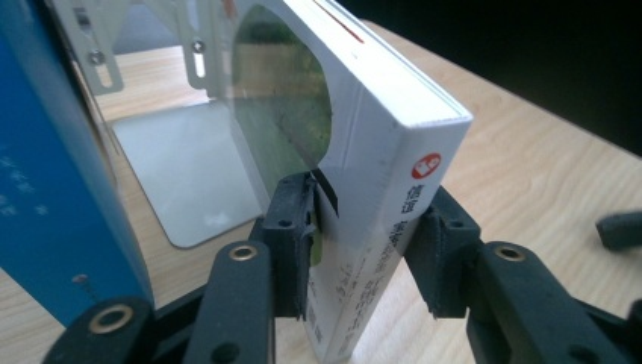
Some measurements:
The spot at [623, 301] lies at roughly one hundred eighty-six millimetres from the camera.
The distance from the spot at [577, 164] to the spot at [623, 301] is one hundred thirty-four millimetres.
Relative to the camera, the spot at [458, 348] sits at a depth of one hundred fifty-six millimetres.
